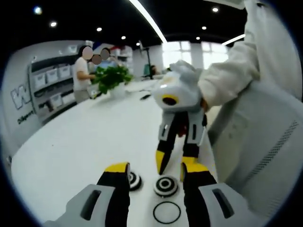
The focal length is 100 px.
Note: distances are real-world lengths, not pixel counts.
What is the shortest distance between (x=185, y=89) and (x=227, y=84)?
0.471 ft

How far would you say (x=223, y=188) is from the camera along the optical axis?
0.04m

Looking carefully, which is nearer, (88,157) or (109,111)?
(88,157)

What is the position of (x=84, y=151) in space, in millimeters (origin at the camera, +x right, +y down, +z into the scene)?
(-220, 112, 249)

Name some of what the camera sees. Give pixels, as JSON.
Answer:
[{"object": "person", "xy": [85, 71]}]

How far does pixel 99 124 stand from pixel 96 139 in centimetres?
12.8

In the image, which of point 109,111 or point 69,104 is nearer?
point 109,111

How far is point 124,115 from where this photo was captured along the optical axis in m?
0.46

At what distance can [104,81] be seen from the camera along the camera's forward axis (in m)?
0.69

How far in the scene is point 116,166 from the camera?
3.56 inches

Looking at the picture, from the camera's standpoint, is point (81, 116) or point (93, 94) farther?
point (93, 94)

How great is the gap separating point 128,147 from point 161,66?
5.04m

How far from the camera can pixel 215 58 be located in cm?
364.1

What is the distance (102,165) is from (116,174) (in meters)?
0.17

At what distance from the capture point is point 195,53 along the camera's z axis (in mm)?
3876

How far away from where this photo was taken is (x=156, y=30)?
2750 mm

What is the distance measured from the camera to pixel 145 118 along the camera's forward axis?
0.42m

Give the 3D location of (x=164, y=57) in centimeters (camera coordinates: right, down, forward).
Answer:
(53.9, -290.8, 436.1)
